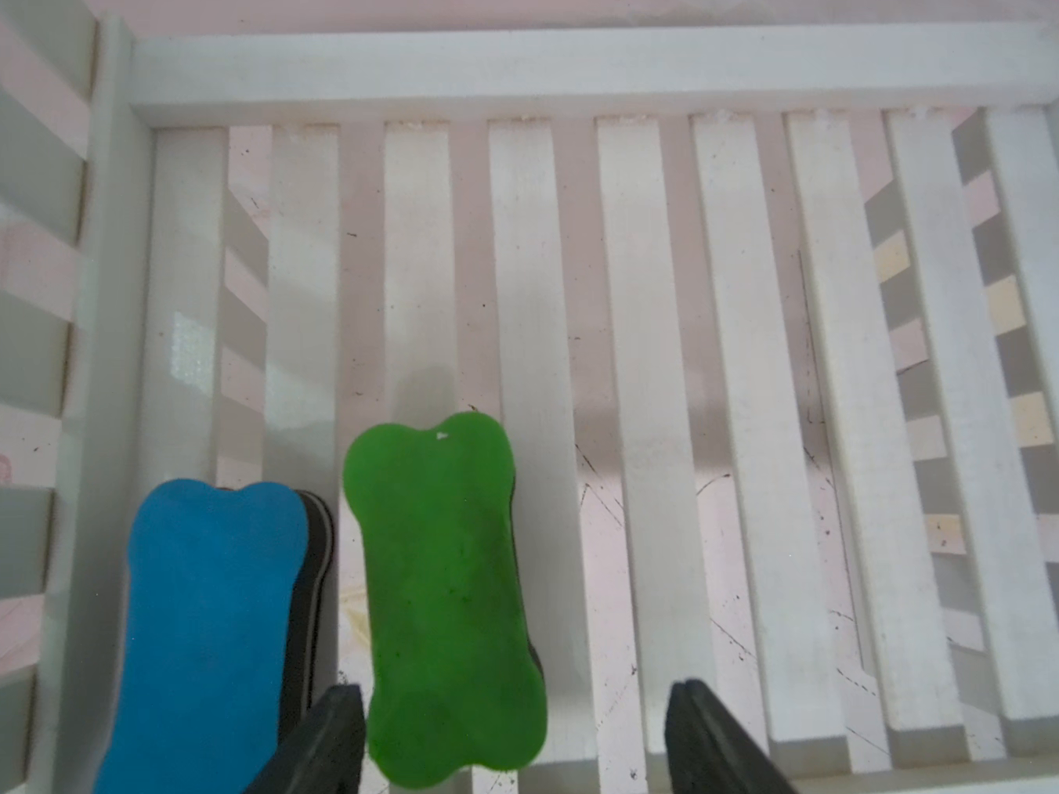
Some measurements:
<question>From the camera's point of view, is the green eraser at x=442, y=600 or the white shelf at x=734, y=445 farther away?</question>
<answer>I think the white shelf.</answer>
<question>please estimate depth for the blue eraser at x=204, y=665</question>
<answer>0.110 metres.</answer>
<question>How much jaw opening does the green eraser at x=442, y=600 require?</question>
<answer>I'd estimate 0.032 metres.</answer>
